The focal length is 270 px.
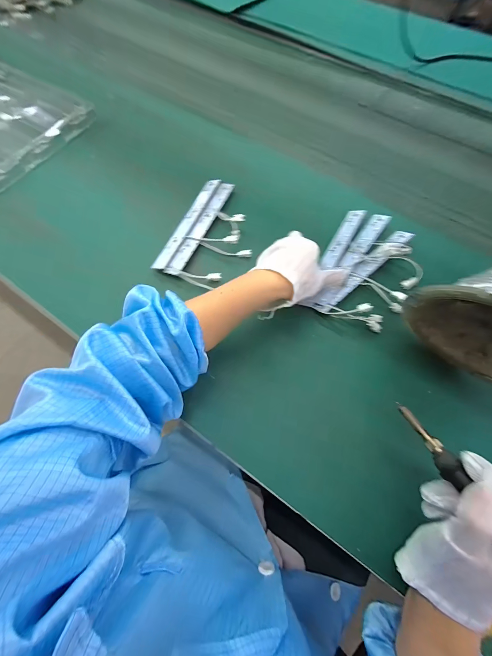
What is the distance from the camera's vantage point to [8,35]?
62.5 centimetres

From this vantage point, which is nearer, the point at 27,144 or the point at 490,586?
the point at 490,586

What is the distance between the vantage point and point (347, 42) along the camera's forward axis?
69.9cm

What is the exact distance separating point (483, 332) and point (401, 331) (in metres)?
0.085

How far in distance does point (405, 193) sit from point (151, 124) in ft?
1.707

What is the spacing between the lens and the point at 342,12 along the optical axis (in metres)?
0.678

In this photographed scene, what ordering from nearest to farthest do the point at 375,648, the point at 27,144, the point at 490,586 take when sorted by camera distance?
the point at 490,586, the point at 375,648, the point at 27,144

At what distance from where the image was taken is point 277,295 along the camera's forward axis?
0.299 metres

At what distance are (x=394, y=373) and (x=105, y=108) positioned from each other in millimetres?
692

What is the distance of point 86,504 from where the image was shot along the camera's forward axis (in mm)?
177

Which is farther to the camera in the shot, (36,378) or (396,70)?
(396,70)

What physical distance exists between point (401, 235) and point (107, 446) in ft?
1.528

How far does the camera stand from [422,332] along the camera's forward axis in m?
0.341

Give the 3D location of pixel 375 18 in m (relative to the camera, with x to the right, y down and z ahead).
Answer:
(0.315, -0.752, 0.650)

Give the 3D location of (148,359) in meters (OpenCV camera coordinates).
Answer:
(-0.091, 0.029, 0.249)

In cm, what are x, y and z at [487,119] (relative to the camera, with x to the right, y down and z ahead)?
(48.8, -42.2, 54.0)

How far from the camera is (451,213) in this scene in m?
0.463

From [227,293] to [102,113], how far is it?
1.666 feet

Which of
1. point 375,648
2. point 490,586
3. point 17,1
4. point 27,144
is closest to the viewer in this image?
point 490,586

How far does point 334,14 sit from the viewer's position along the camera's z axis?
694 millimetres

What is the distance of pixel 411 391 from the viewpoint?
33.7 cm

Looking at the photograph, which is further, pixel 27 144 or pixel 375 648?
pixel 27 144

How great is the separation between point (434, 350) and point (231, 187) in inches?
15.38
